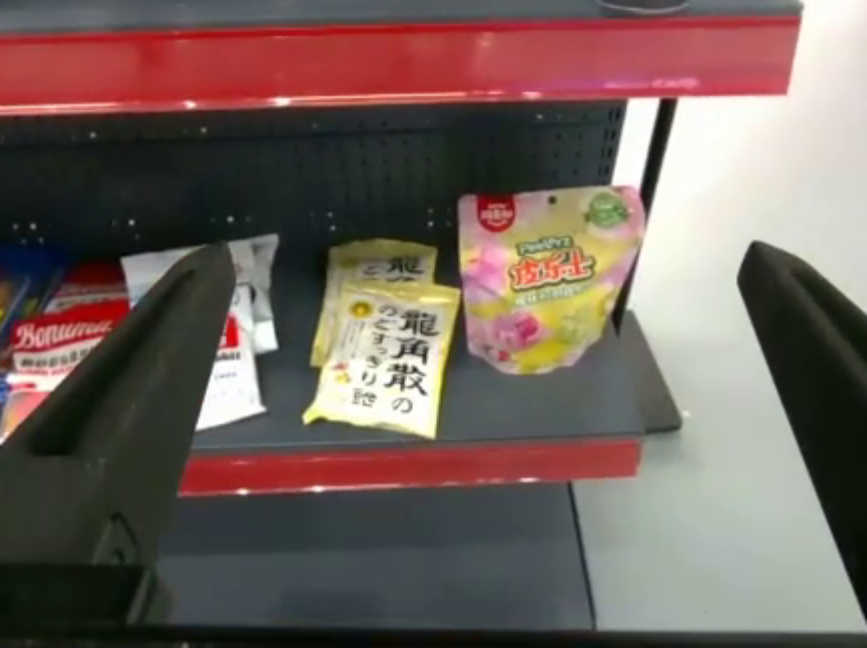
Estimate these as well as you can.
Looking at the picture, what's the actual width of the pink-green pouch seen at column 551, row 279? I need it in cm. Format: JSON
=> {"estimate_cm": 16.3}
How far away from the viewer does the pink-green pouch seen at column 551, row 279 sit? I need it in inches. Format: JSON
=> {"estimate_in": 24.3}
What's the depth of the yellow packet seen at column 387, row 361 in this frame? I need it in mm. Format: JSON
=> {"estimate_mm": 670}
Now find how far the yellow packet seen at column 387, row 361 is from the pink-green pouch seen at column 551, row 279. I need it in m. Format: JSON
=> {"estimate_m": 0.185}
